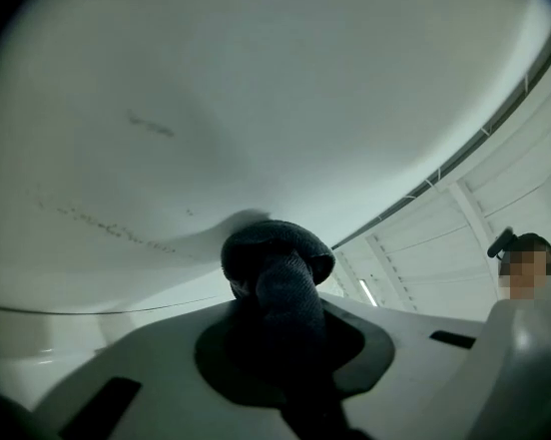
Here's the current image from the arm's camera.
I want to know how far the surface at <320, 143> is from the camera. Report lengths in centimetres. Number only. 8.2
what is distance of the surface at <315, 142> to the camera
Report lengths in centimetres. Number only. 8.0
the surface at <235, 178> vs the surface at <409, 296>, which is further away surface at <409, 296>
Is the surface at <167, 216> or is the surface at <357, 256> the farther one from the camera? surface at <357, 256>
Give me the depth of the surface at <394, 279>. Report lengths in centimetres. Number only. 232.1
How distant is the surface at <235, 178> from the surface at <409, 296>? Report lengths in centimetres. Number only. 365.1
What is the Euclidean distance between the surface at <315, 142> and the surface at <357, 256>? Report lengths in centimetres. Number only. 383.6
